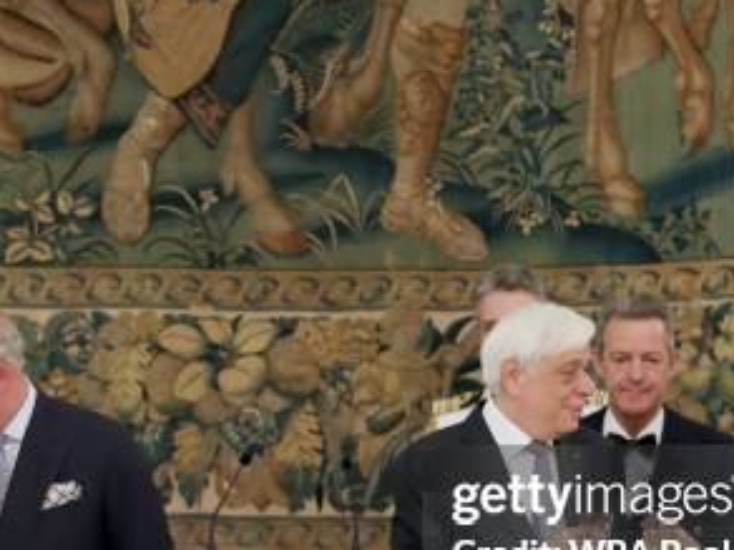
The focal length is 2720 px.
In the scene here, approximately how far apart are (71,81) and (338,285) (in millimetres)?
1167

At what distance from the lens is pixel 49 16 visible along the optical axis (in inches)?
372

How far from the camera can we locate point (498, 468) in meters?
5.95

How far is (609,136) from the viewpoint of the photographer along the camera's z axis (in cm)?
935

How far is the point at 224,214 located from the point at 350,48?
2.36 ft

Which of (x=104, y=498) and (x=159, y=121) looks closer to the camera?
(x=104, y=498)

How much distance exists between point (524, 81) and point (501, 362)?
3.55 meters

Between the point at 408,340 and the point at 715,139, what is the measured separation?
1.24 m

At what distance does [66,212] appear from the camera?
940cm

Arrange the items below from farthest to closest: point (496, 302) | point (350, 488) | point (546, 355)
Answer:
point (350, 488) → point (496, 302) → point (546, 355)

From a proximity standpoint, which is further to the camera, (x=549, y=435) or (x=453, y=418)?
(x=453, y=418)

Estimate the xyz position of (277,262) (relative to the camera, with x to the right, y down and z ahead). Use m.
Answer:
(-0.31, -0.04, 9.41)

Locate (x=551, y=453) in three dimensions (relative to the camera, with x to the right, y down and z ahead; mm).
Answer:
(410, 396, 6053)

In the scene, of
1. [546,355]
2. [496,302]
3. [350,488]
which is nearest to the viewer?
[546,355]

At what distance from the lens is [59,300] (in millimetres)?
9357

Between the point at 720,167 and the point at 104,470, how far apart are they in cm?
377

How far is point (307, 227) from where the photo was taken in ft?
30.9

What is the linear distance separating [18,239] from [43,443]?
135 inches

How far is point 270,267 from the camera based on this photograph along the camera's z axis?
941cm

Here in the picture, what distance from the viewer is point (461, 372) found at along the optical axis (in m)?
9.30

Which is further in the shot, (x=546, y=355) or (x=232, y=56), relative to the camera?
(x=232, y=56)

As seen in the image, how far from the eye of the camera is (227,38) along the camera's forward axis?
9441 mm

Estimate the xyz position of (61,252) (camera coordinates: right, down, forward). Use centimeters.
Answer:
(-105, -8, 939)
